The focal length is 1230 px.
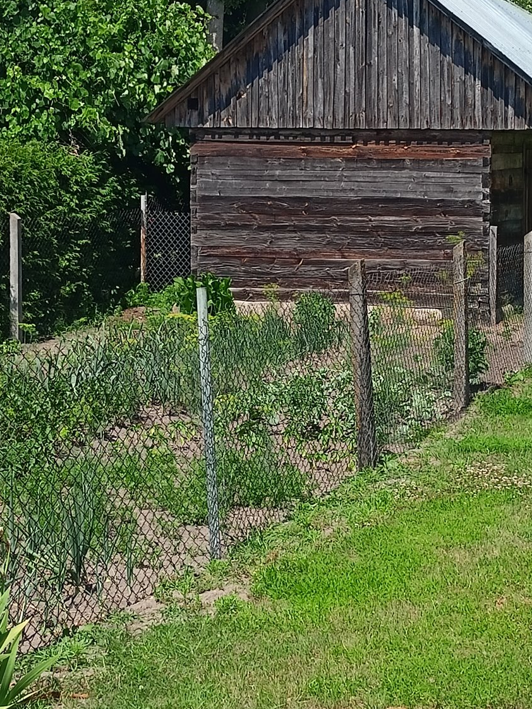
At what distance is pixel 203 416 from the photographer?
23.8ft

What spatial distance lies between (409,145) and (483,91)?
145 centimetres

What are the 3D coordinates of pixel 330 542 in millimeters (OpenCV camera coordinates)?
(395, 1153, 7597)

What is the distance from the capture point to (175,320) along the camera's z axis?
12976 millimetres

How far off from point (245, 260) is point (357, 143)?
8.40 feet

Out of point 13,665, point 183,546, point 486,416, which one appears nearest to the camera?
point 13,665

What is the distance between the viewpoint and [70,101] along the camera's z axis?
19643 mm

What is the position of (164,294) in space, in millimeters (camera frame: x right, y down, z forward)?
(-1496, -894, 18268)

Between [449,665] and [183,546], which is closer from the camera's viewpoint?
[449,665]

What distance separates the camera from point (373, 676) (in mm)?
5678

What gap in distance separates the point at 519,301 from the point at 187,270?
18.2 ft

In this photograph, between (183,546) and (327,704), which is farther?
(183,546)

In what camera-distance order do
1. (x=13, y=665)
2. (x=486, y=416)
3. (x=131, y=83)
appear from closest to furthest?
(x=13, y=665)
(x=486, y=416)
(x=131, y=83)

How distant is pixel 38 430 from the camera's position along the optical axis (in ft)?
27.5

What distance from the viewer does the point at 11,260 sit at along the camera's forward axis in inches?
623

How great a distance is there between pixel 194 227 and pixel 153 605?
12.9 m

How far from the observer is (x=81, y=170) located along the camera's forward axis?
58.5 feet

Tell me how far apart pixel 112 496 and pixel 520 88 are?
34.9ft

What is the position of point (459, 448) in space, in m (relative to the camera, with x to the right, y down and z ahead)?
(1.54, 0.75, 9.79)

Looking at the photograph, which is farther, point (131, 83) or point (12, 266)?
point (131, 83)

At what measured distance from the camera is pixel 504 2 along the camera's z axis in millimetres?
25609

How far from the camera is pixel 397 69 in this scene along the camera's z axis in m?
17.3

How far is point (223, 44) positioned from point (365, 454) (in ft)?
79.0
